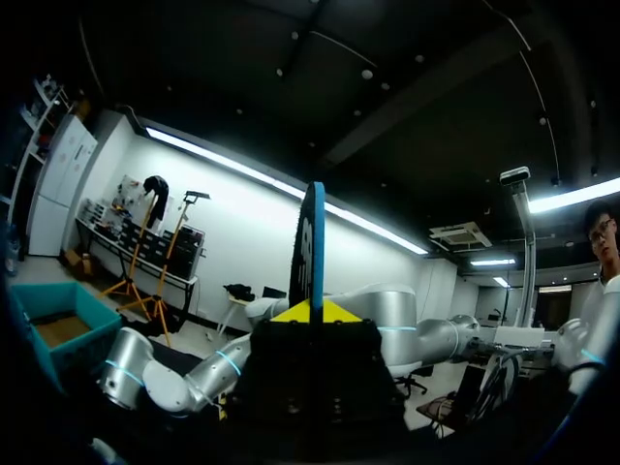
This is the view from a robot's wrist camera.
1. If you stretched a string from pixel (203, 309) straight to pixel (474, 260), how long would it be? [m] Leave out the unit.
6.20
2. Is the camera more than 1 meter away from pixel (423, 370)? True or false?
true
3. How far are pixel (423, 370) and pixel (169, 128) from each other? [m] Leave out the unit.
5.61
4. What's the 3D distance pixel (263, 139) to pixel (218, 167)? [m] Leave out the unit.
0.88
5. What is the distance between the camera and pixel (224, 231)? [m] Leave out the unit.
2.93
